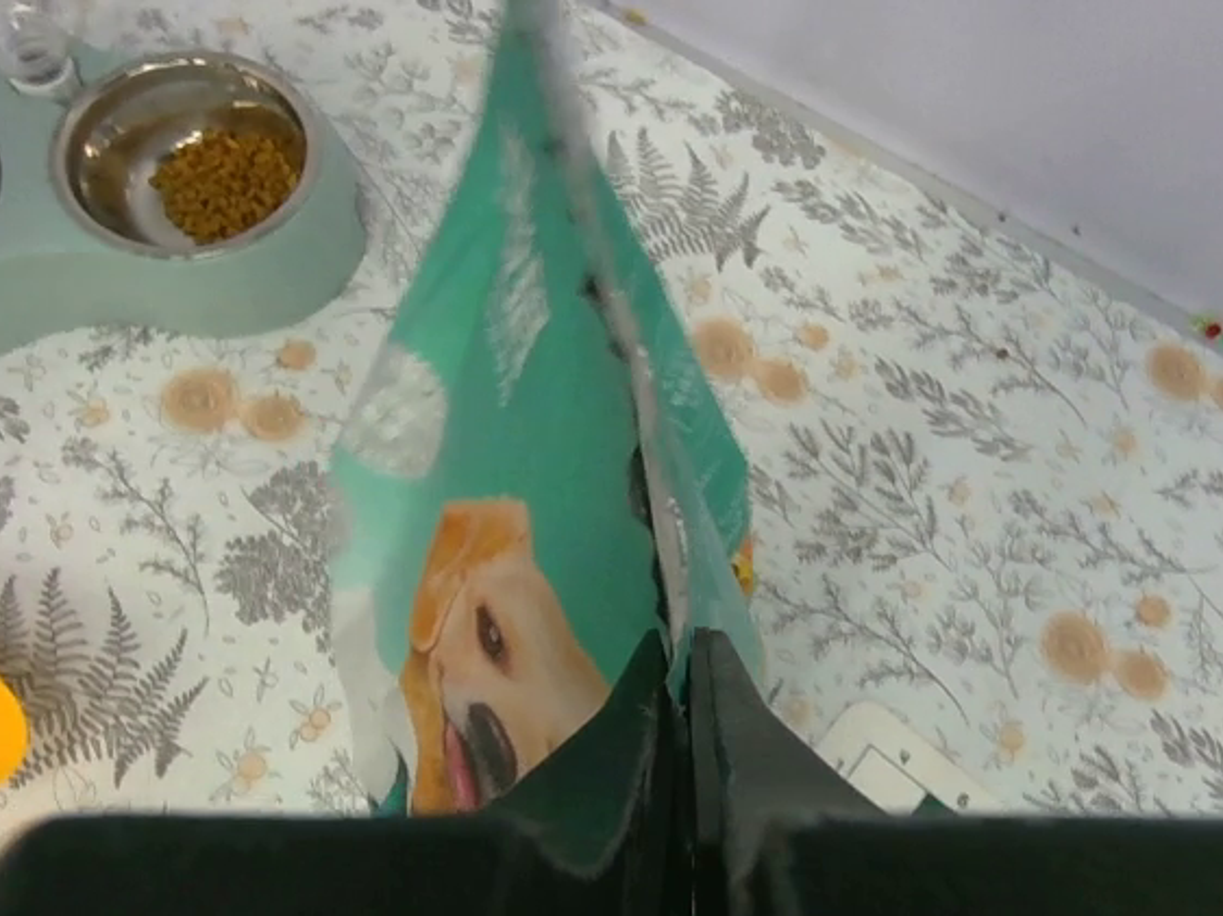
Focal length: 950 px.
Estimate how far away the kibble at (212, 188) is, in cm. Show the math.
Real span ≈ 7.3 cm
Edge pixels: (166, 212), (285, 153)
Apparent span = √((285 − 166)² + (212 − 153)²) = 133 px
Distance = focal length × real span / apparent span = 950 × 7.3 / 133 = 52.1 cm
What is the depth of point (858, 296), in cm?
58.2
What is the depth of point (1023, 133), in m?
0.58
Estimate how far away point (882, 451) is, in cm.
54.9
